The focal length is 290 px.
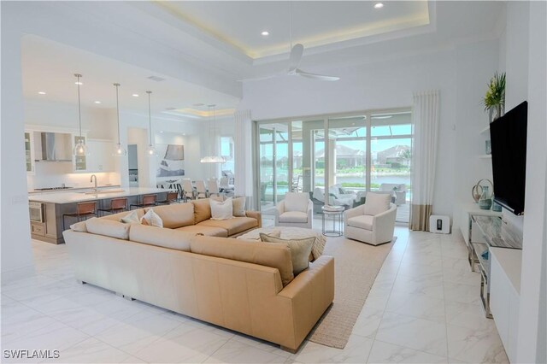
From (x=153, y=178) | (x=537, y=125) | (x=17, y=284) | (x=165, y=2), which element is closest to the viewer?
(x=537, y=125)

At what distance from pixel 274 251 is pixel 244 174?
239 inches

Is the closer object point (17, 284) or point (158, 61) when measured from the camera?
point (17, 284)

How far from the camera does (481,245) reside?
12.6 ft

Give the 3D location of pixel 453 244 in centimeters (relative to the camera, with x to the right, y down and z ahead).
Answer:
(323, 113, 529)

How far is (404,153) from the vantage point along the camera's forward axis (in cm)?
684

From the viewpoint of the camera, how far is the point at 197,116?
11523mm

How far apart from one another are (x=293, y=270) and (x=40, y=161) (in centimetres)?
829

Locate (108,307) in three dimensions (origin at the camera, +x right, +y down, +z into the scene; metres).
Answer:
(-1.79, 1.36, 3.19)

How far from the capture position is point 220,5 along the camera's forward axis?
15.1 feet

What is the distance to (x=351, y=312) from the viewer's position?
9.93 feet

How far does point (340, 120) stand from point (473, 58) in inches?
115

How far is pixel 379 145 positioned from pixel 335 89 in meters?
1.73

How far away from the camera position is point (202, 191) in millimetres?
9930

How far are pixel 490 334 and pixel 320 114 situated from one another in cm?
580

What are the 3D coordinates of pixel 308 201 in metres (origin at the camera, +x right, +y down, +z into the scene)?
(0.75, 0.42, 6.39)

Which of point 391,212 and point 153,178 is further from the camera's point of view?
point 153,178

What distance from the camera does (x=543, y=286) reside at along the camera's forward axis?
1.50 meters

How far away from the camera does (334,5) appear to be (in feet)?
15.3

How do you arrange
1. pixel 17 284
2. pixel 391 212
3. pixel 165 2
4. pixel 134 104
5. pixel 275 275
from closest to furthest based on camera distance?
pixel 275 275
pixel 17 284
pixel 165 2
pixel 391 212
pixel 134 104

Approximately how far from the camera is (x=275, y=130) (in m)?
8.57

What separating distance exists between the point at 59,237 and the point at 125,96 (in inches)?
149

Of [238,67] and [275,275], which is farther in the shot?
[238,67]
